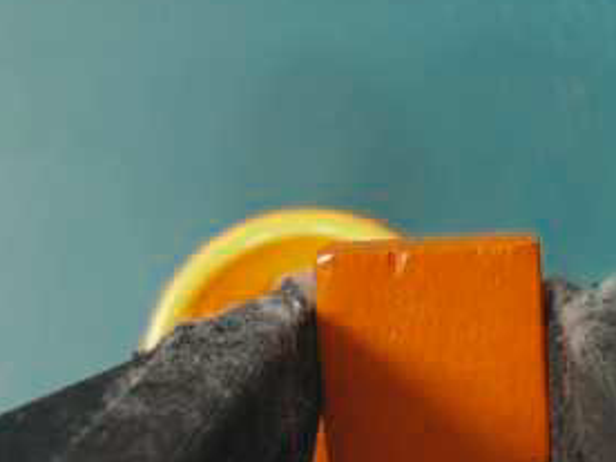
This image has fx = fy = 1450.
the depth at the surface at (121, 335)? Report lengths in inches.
I'd estimate 13.2in.
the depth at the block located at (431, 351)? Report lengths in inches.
I'd estimate 5.9in.
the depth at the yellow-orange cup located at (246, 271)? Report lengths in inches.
I'd estimate 11.0in.
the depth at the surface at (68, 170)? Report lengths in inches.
I'd estimate 13.4in.
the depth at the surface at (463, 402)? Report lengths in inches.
I'd estimate 5.9in.
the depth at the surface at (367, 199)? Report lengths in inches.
I'd estimate 13.2in.
